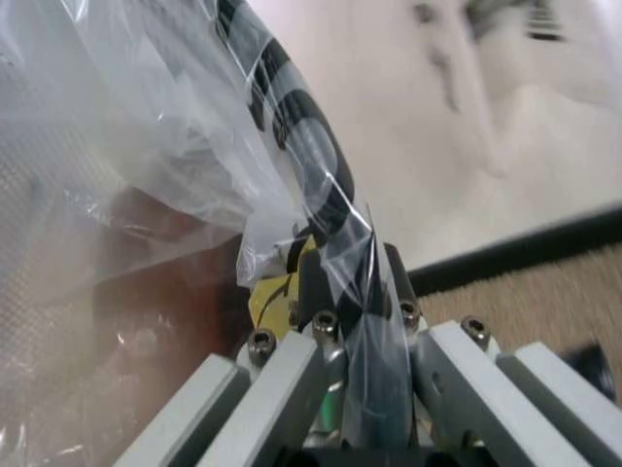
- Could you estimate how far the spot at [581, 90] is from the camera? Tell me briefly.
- The camera depth at the spot at [581, 90] is 26.5 cm.
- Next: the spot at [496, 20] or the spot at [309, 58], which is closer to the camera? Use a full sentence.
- From the camera's viewpoint, the closer of the spot at [496, 20] and the spot at [309, 58] is the spot at [496, 20].
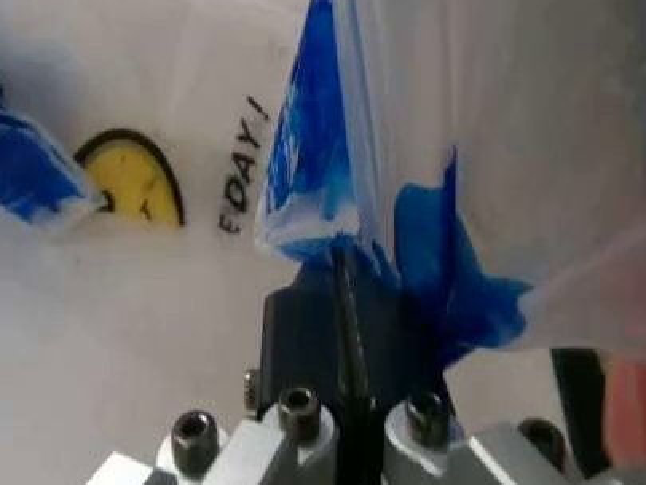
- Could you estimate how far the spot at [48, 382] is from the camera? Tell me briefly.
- The camera depth at the spot at [48, 382] is 27.8 cm.
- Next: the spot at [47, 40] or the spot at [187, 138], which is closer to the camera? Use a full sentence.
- From the camera's viewpoint, the closer of the spot at [47, 40] and the spot at [187, 138] is the spot at [47, 40].
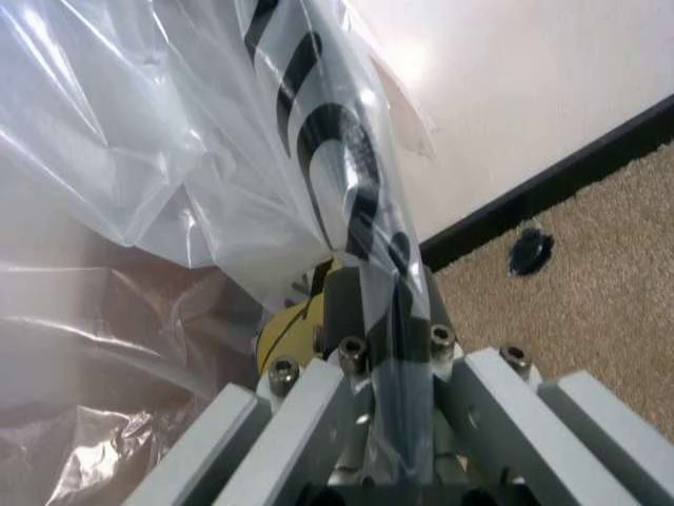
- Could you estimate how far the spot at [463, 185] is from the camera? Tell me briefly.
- The camera depth at the spot at [463, 185] is 44.0 cm.
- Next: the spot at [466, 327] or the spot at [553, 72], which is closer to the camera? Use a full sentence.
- From the camera's viewpoint, the closer of the spot at [466, 327] and the spot at [553, 72] is the spot at [553, 72].
